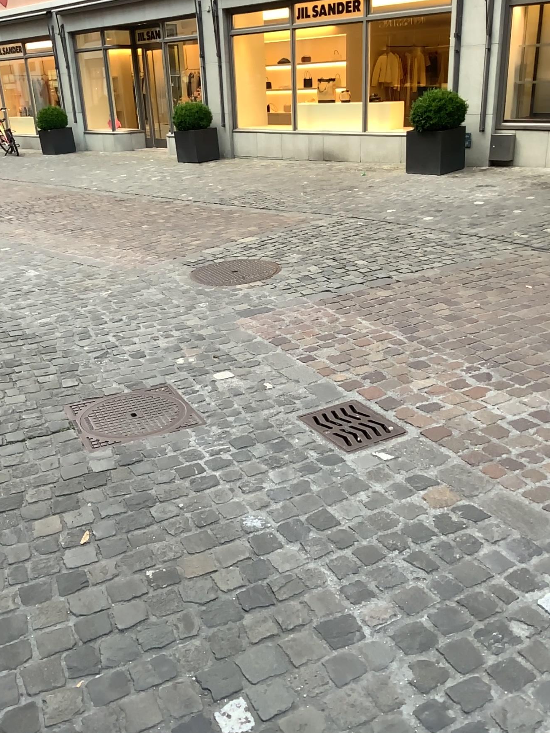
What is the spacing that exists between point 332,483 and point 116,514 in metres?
0.76

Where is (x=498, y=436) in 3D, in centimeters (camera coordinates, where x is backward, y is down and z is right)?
(-264, 28, 89)

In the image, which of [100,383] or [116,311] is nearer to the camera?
[100,383]

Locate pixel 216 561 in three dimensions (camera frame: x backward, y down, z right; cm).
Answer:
(-202, 59, -18)

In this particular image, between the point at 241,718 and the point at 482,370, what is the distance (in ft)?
7.17

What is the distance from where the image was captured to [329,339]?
3792mm

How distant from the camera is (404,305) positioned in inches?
166

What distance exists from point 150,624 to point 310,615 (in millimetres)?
427

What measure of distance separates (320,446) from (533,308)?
204cm

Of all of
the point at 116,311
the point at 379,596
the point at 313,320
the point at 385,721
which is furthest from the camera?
the point at 116,311

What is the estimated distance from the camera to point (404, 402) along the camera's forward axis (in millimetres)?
3000

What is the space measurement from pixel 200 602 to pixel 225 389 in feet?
4.85

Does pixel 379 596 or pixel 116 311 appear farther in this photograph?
pixel 116 311

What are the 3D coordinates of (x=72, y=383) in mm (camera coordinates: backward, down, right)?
(-3346, 85, -1017)

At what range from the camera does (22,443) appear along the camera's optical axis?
2.76 meters

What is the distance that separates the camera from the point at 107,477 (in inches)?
98.2

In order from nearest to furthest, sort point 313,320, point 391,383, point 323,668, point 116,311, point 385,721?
1. point 385,721
2. point 323,668
3. point 391,383
4. point 313,320
5. point 116,311

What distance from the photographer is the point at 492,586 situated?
1845mm

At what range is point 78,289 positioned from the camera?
495 cm

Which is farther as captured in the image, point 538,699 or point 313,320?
point 313,320

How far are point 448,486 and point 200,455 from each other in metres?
0.95

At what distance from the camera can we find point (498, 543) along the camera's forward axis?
202cm

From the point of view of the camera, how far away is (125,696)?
1.57 meters
